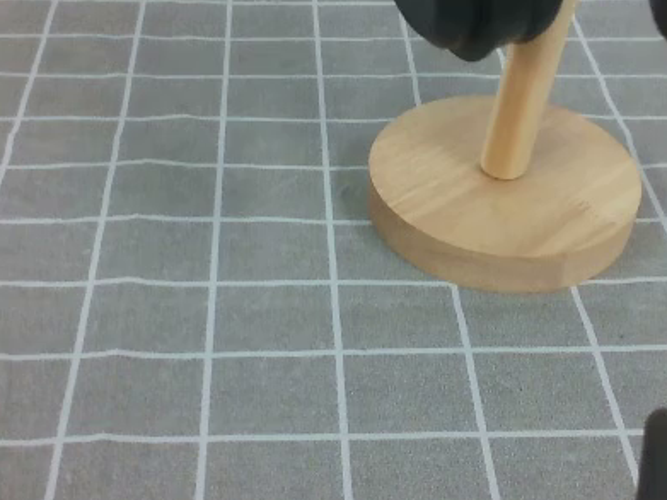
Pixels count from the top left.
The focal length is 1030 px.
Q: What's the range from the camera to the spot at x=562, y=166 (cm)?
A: I'd estimate 45.6cm.
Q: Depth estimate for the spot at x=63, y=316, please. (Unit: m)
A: Around 0.398m.
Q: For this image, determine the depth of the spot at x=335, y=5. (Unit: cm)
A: Close to 60.8cm.
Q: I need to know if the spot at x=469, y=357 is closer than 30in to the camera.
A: yes
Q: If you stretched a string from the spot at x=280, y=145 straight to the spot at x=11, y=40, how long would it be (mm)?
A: Somewhere around 180mm.
